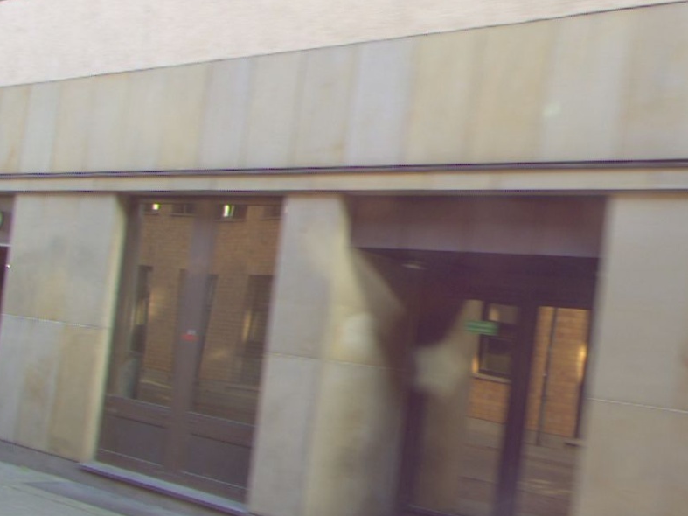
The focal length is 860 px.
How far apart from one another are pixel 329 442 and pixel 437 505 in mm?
1353

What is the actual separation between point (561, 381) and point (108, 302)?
1340 centimetres

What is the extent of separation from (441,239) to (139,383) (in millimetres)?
4167

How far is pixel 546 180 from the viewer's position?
18.7 ft

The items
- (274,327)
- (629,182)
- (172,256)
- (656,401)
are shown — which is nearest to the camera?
(656,401)

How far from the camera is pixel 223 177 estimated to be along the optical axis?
8028 mm

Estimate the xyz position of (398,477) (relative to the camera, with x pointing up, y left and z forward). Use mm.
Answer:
(-1876, -461, 7628)

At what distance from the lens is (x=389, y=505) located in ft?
24.7

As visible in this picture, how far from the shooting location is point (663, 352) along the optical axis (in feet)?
16.2

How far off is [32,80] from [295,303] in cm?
493

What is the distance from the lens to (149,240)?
9.47 metres

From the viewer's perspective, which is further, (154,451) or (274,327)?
(154,451)

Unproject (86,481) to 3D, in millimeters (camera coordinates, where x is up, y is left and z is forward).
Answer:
(-2090, 2423, 8850)

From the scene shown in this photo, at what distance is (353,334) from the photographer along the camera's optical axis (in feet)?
23.6

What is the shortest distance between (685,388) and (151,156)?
5754 mm

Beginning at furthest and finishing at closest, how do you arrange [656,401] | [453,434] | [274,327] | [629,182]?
1. [453,434]
2. [274,327]
3. [629,182]
4. [656,401]

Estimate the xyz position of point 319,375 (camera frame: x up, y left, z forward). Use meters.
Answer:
(-0.89, 0.18, 6.97)

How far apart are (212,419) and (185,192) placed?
199cm

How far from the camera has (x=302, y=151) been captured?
741cm

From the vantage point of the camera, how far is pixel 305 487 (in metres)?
6.85

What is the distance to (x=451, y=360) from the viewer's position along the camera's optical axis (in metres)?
8.05

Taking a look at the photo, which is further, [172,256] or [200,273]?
[172,256]

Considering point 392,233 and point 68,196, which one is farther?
point 68,196
